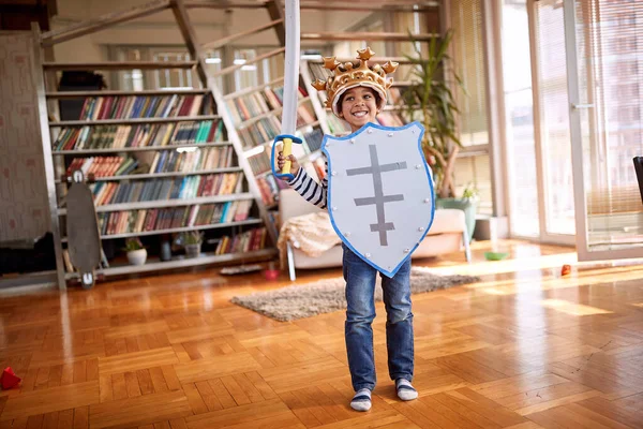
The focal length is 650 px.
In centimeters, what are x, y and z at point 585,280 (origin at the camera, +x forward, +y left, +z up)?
(362, -147, -37)

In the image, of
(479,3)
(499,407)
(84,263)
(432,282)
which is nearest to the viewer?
(499,407)

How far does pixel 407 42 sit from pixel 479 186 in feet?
5.73

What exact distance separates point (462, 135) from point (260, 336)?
397cm

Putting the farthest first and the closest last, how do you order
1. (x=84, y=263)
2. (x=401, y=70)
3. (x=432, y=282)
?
(x=401, y=70) → (x=84, y=263) → (x=432, y=282)

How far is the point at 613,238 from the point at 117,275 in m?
3.76

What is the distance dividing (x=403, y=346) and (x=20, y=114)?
5739mm

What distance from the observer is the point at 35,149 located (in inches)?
258

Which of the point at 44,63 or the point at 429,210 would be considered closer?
the point at 429,210

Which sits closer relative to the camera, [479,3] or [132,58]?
[479,3]

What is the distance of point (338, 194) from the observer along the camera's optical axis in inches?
77.0

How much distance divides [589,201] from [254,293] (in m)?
2.18

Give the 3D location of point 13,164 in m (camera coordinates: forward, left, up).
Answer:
(6.51, 3.09, 0.50)

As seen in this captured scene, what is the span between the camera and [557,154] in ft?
17.0

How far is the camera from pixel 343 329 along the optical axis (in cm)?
291

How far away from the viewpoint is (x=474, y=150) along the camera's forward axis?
20.0ft

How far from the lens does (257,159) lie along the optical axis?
5.56 metres

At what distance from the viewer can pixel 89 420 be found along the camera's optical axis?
6.48ft

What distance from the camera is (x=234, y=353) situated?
266 cm

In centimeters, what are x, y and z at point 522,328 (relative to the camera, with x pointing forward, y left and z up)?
(269, -83, -47)

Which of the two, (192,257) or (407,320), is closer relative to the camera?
(407,320)

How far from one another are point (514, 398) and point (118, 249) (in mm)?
5091

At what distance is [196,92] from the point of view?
5.51 meters
